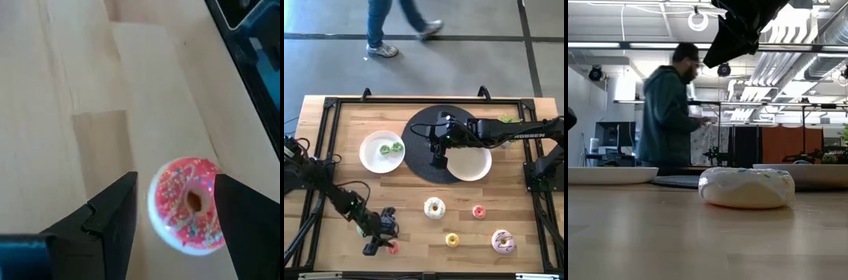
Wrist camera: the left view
left/right distance from the fingertips to the black frame rail at (257,92)
right 6.6 cm
How big a vertical shift, in the gripper frame, aims the gripper at the black frame rail at (257,92)?
up 2.5 cm
